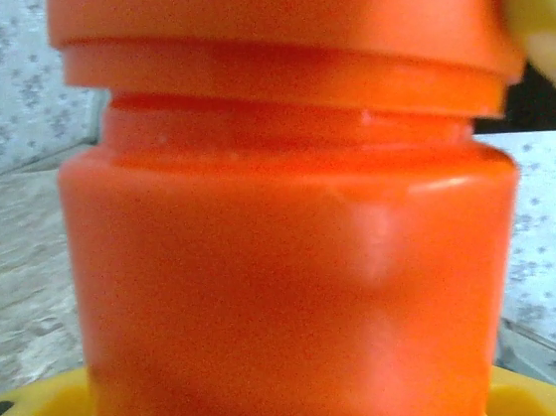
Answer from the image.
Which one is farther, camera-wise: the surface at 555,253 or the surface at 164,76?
surface at 555,253
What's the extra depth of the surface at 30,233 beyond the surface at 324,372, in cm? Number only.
42.2
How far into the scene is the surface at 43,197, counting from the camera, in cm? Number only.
53.0
